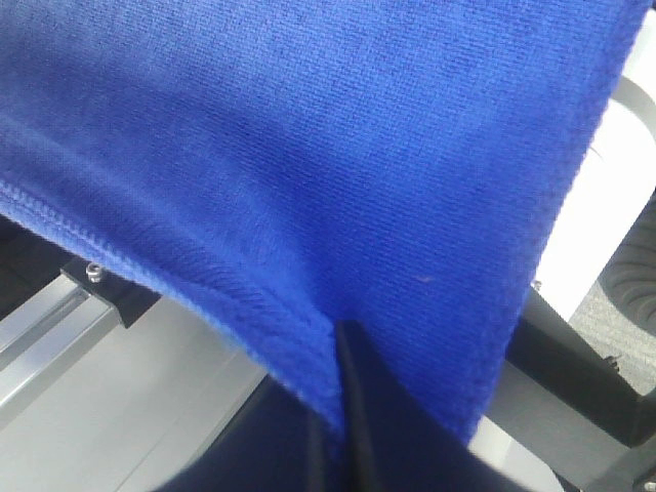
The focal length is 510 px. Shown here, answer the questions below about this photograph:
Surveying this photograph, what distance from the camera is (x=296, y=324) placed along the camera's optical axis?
109 millimetres

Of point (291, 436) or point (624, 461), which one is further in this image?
point (624, 461)

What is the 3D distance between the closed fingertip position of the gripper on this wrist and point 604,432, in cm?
16.1

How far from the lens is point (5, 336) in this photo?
0.931 feet

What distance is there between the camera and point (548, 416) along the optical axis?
0.241m

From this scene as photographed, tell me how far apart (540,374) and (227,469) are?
0.214 meters

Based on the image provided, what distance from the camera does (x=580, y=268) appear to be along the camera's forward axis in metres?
0.409

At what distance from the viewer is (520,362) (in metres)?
0.249

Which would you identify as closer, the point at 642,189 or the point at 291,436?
the point at 291,436

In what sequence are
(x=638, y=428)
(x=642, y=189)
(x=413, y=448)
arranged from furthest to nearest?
(x=642, y=189)
(x=638, y=428)
(x=413, y=448)

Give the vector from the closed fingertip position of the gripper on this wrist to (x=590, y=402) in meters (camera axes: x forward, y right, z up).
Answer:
(0.108, 0.115, -0.045)

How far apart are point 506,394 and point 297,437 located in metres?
0.214

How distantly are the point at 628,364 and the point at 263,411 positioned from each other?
4.158 feet

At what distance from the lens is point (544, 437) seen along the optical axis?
0.816ft

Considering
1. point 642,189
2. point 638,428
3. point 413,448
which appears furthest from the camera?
point 642,189

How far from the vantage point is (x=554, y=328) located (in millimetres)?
262

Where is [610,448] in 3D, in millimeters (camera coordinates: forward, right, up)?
(219, 119, -93)

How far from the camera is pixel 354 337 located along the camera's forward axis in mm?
107

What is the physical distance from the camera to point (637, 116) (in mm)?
321

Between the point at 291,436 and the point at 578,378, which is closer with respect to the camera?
the point at 291,436

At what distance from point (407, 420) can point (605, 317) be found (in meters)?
1.157

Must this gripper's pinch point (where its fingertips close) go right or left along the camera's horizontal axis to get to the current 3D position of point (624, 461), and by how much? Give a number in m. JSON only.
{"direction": "right", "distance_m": 0.124}

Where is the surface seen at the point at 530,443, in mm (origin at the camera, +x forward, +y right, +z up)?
(260, 101, -108)

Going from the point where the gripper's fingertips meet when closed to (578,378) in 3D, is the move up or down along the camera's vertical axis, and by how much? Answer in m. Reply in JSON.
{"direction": "down", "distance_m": 0.038}

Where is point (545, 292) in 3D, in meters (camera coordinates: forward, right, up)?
(0.443, 0.187, -0.055)

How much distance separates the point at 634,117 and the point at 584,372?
17.4 centimetres
